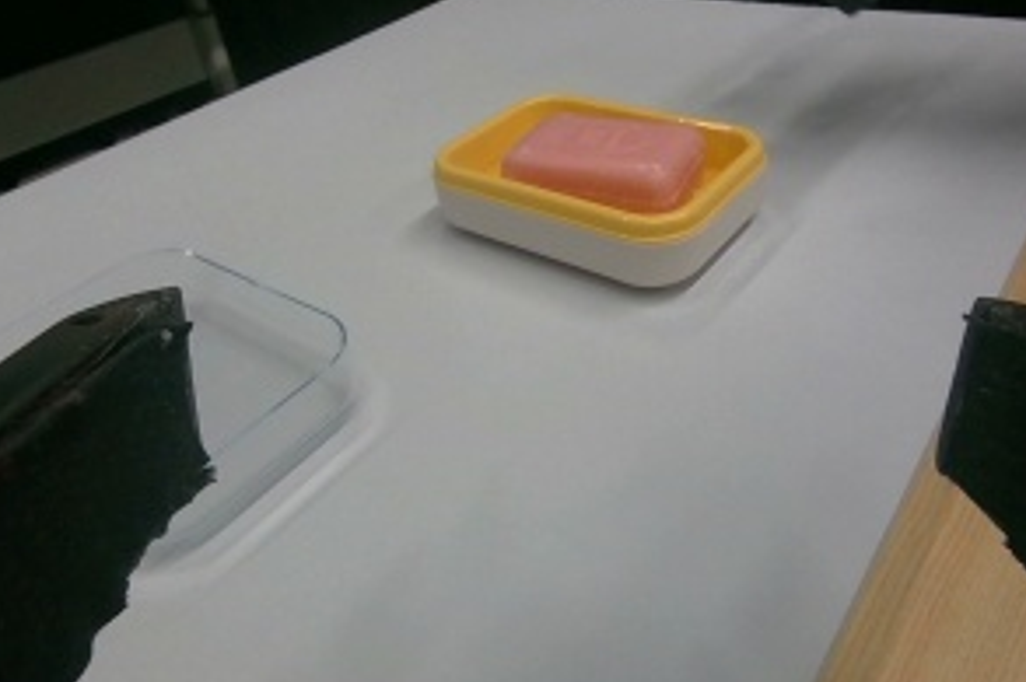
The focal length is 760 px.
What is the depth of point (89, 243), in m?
0.401
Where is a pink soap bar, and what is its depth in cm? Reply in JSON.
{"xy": [625, 162], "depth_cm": 30.5}
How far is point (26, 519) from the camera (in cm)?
6.2
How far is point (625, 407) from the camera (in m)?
0.254
